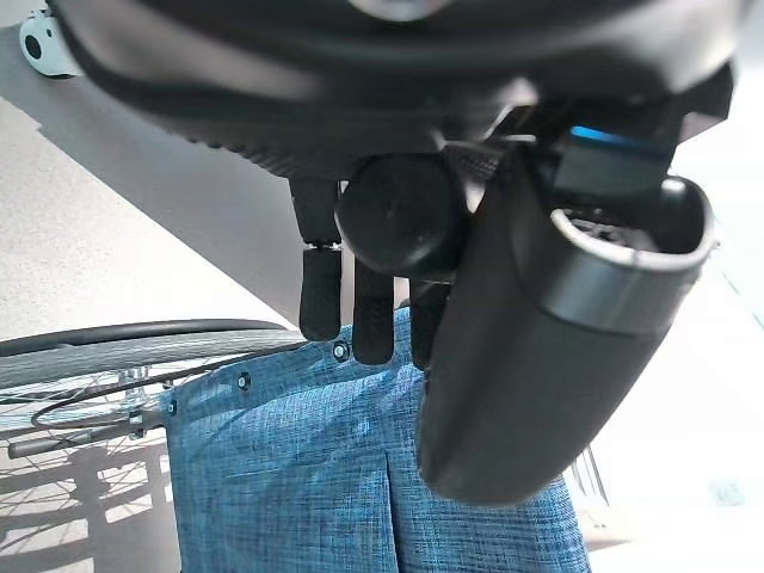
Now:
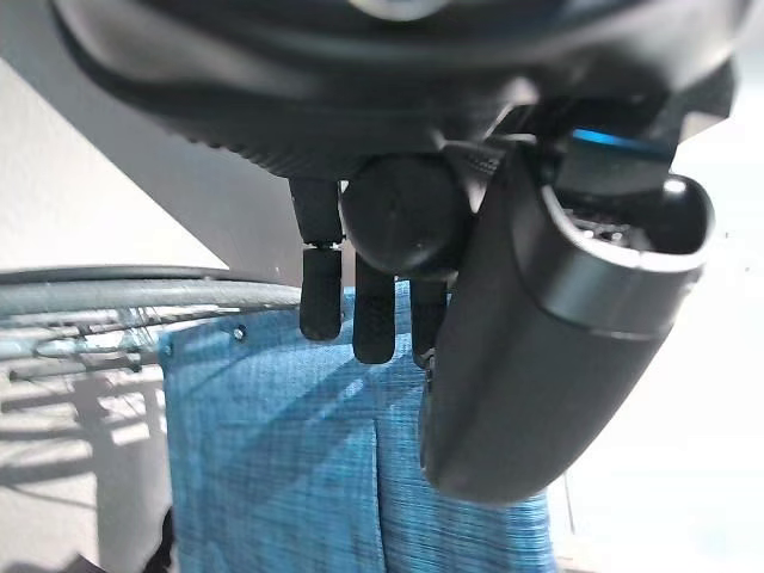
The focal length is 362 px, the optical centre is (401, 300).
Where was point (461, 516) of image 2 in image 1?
hidden
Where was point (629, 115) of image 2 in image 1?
on the gripper
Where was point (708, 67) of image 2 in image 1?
on the gripper
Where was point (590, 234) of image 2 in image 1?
on the gripper
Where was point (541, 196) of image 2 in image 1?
on the gripper
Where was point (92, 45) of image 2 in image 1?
on the gripper
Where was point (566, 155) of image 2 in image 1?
on the gripper
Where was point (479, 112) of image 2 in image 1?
on the gripper
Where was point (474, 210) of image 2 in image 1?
on the gripper
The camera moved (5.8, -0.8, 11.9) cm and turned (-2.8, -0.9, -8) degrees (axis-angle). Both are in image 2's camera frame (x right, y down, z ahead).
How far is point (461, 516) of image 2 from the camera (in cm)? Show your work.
In image 1: hidden, so can't triangulate
Estimated depth ≈ 18.6 cm
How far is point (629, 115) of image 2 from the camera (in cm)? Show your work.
In image 1: it moves with the camera, so can't triangulate
Estimated depth ≈ 4.9 cm
